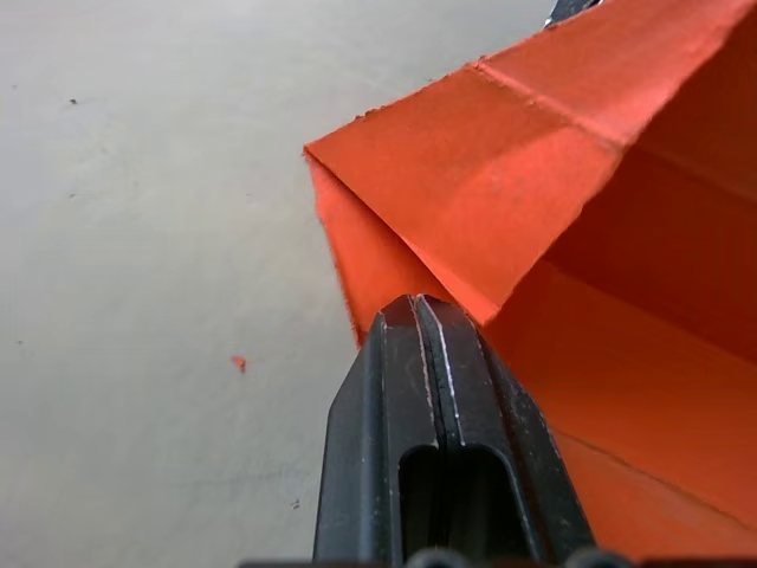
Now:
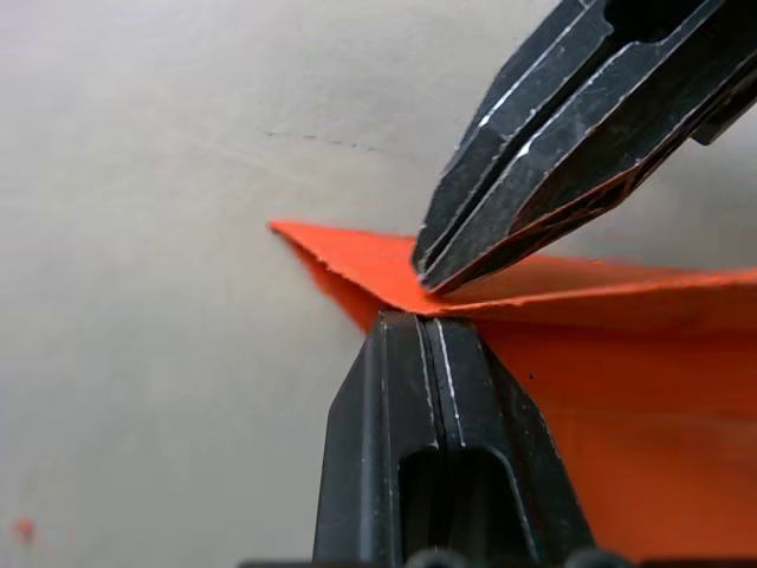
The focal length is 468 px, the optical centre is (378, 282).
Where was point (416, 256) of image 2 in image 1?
moved
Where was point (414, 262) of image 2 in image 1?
moved
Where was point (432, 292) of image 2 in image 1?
moved
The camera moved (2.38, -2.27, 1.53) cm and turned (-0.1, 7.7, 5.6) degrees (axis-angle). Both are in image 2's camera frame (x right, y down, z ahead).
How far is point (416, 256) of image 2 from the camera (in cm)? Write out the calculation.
Same point in image 1: it moved, so can't triangulate
Depth ≈ 9.5 cm
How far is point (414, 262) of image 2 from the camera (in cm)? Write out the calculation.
Same point in image 1: it moved, so can't triangulate
Depth ≈ 9.4 cm
